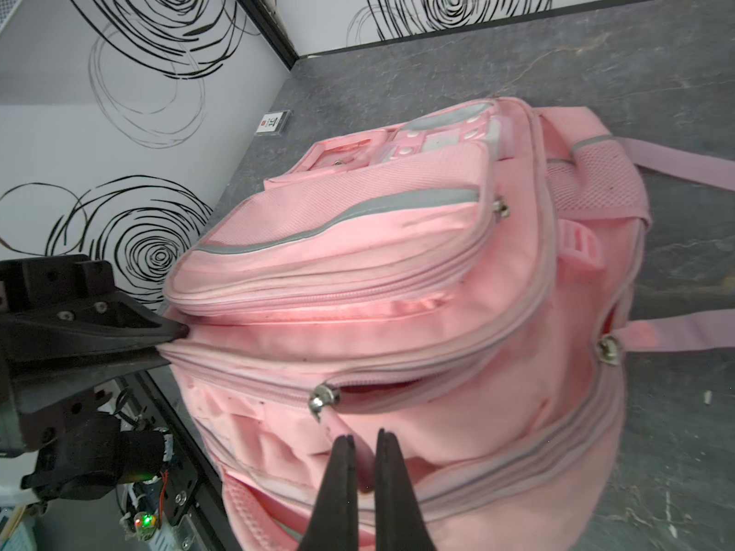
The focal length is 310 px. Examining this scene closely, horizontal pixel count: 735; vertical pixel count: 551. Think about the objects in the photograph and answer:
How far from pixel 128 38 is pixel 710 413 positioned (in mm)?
898

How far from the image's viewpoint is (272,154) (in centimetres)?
63.2

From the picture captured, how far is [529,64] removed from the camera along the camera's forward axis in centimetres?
39.9

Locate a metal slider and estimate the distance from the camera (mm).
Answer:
[323, 400], 115 mm

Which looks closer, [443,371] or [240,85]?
[443,371]

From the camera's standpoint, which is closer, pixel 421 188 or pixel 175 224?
pixel 421 188

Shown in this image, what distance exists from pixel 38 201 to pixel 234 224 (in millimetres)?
537

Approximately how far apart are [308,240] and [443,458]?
4.75 inches

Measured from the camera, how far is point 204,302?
7.17 inches

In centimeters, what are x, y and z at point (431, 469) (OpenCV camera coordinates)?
(2.6, 7.4, 12.6)

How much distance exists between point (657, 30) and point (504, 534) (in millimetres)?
477

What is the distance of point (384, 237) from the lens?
0.152 m

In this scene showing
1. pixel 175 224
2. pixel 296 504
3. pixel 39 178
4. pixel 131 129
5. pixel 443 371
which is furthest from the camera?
pixel 175 224

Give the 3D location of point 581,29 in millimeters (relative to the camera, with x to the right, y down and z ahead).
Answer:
(264, -285, 380)

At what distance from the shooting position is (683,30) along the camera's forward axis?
0.320 meters

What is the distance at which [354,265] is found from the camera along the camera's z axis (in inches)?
5.70

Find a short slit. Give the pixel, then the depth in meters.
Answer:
(382,385), 0.119 meters

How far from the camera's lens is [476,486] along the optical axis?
12.4 centimetres

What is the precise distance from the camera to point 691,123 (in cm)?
28.8
